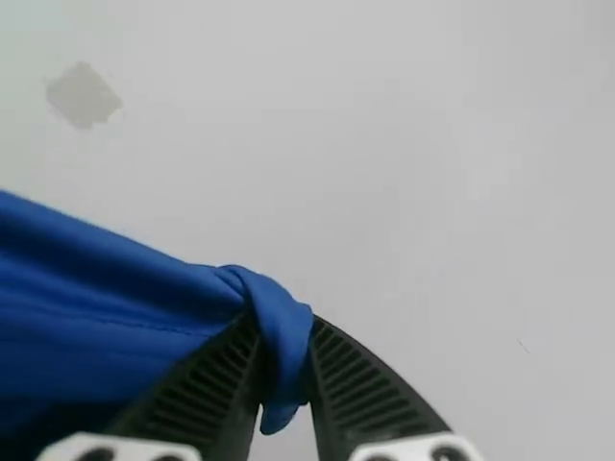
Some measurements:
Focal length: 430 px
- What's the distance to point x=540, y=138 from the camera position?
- 11.6 in
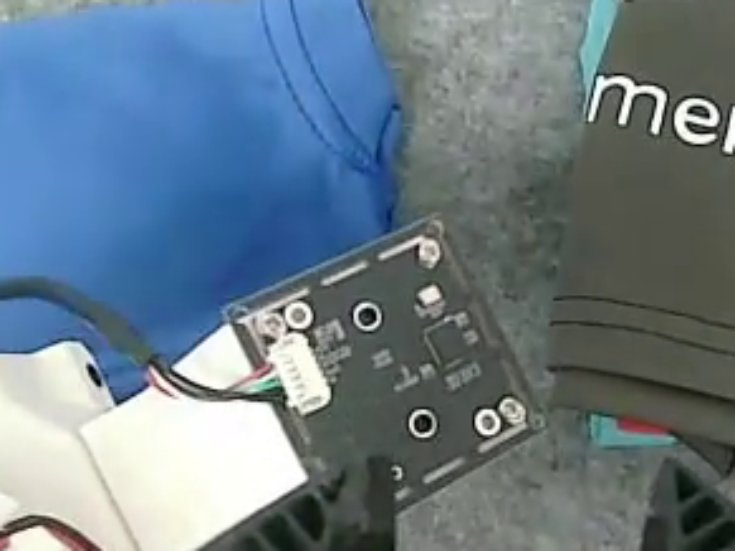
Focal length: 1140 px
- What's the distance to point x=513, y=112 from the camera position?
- 13.4 in
